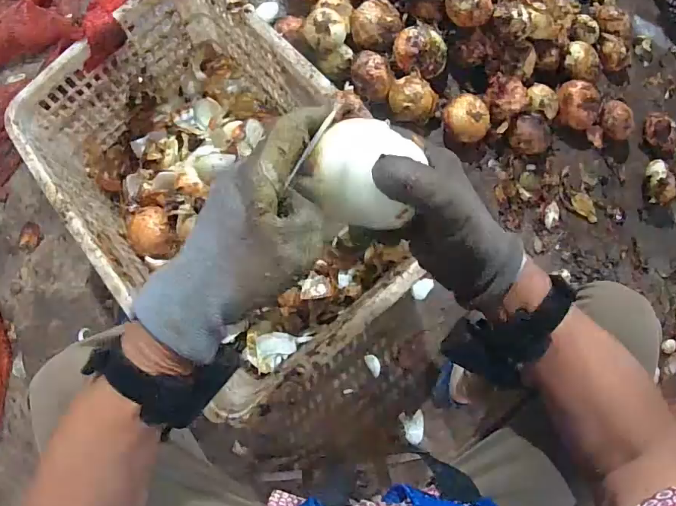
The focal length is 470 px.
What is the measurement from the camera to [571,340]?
29.4 cm

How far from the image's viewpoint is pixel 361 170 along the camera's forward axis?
27.3 centimetres

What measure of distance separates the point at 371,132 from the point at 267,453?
2.019ft

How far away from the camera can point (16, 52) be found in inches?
29.76

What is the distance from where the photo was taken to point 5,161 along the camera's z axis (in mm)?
747

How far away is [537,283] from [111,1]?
653mm

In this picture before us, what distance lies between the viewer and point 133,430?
9.82 inches

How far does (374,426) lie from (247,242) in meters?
0.58

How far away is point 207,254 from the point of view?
0.842 ft

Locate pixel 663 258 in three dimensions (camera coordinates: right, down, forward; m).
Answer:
(0.671, 0.027, 0.788)

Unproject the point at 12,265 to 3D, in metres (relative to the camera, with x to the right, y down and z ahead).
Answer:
(-0.613, 0.036, 0.732)

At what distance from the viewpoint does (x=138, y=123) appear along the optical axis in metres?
0.73

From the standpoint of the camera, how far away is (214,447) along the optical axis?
28.64 inches

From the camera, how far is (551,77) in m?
0.79

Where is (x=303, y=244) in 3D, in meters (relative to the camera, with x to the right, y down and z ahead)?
(-0.019, -0.005, 0.260)
